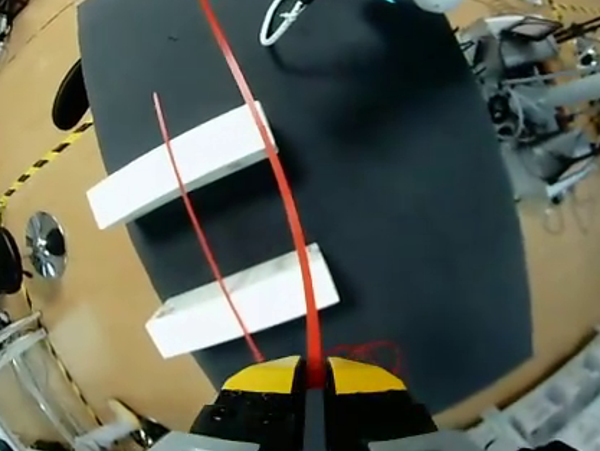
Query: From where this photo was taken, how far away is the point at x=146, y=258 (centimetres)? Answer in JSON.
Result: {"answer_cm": 48.9}
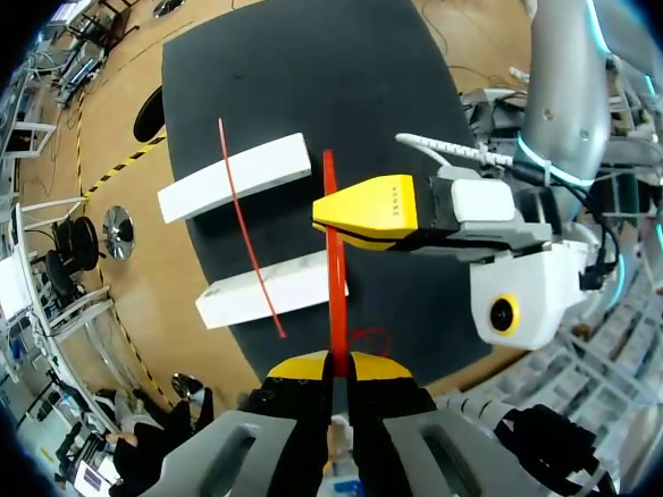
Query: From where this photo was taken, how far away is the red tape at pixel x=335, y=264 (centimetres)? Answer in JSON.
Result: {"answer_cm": 12.8}
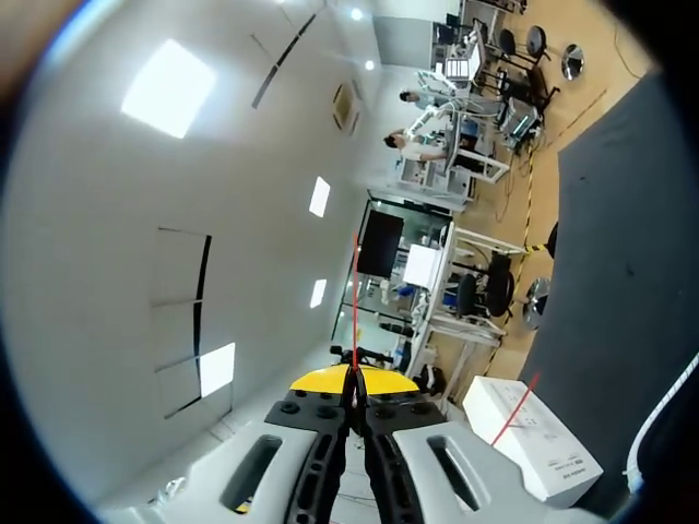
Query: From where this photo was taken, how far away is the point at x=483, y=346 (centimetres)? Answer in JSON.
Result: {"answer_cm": 198.3}
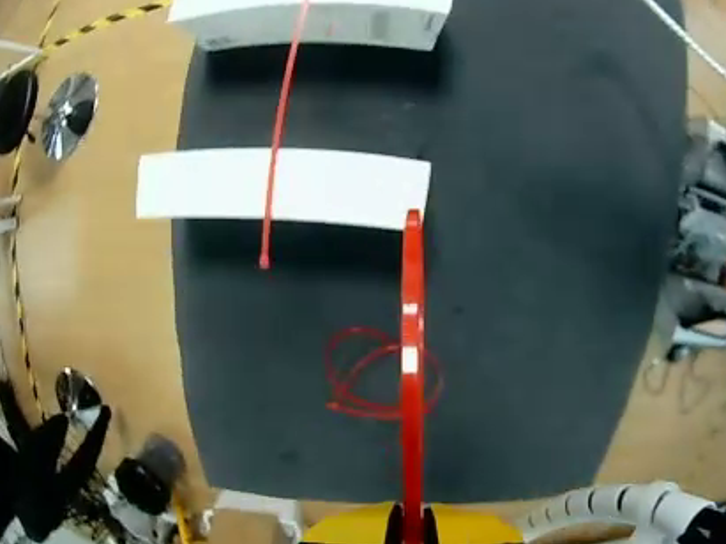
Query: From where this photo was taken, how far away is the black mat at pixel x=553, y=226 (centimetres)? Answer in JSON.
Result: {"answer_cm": 42.6}
